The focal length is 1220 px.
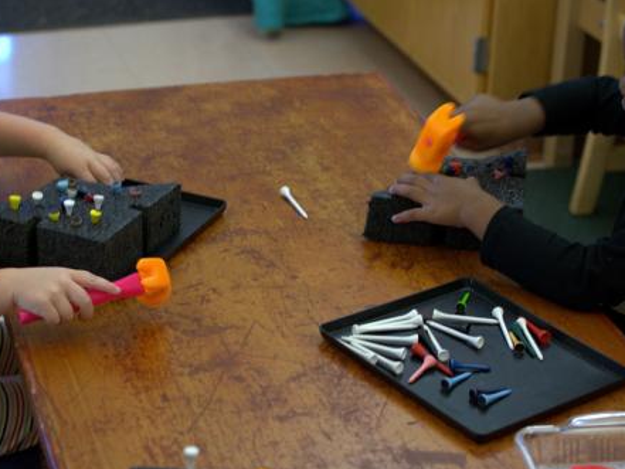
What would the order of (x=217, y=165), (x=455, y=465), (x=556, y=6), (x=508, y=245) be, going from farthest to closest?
(x=556, y=6), (x=217, y=165), (x=508, y=245), (x=455, y=465)

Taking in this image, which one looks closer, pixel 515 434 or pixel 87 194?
pixel 515 434

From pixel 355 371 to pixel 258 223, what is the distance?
0.33 m

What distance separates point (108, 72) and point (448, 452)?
9.48 ft

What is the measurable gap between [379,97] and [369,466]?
87 cm

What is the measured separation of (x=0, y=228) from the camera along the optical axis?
1347 millimetres

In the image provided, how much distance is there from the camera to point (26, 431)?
146 cm

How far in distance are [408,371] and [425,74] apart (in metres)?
2.72

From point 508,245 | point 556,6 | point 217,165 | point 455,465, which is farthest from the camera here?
point 556,6

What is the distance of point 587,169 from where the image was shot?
302 centimetres

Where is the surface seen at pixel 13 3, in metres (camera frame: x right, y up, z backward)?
(-1.05, 0.81, -4.27)

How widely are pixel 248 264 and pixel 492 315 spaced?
0.28 metres

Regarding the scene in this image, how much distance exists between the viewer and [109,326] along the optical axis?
1253mm

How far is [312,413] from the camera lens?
1.13 meters

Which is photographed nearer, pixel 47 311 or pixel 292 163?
pixel 47 311

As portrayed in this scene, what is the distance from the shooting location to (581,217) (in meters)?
3.04

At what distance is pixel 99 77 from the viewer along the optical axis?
3.75 metres

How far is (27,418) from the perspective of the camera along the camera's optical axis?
4.79 ft

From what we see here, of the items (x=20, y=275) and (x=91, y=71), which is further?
(x=91, y=71)

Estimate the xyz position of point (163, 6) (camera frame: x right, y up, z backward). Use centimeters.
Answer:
(-53, 81, -434)

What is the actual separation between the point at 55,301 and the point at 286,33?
9.99 feet

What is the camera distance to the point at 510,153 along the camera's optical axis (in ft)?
5.00

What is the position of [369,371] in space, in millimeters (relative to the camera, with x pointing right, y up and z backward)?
(55, -134, -1190)
